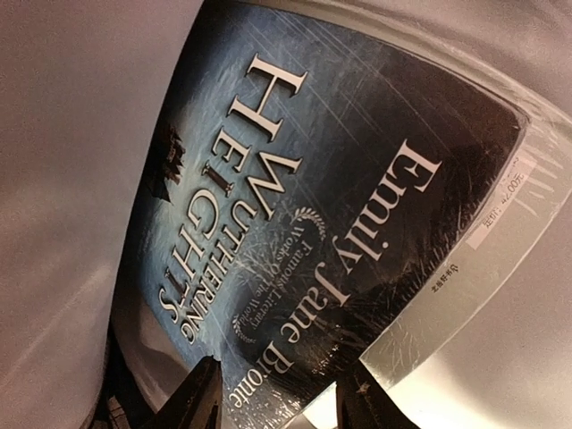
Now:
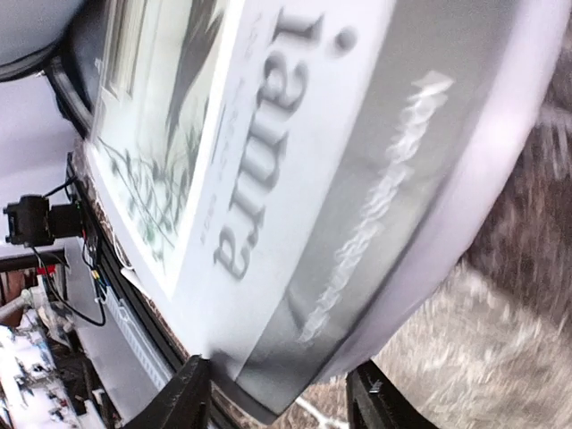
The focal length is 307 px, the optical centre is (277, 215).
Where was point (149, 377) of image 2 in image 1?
out of view
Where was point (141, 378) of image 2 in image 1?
out of view
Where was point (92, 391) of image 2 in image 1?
out of view
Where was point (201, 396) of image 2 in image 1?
on the gripper
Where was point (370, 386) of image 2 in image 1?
on the gripper
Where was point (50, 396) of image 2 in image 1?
out of view
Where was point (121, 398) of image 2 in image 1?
out of view
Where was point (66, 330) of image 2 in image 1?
out of view
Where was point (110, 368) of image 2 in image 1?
out of view
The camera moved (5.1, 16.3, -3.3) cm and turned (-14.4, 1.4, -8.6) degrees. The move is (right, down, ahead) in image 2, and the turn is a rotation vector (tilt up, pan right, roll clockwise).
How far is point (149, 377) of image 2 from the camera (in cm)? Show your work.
In image 1: out of view, so can't triangulate
Depth ≈ 37.9 cm
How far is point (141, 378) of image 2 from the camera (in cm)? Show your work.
In image 1: out of view, so can't triangulate
Depth ≈ 40.4 cm
